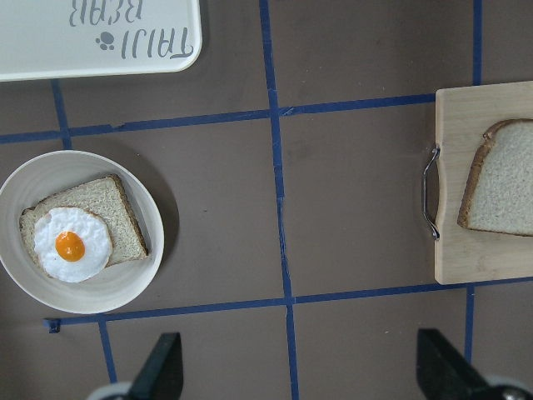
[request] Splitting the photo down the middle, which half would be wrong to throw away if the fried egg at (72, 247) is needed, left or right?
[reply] left
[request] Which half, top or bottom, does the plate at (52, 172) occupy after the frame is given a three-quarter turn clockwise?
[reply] bottom
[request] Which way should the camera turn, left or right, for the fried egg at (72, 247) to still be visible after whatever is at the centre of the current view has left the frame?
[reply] left
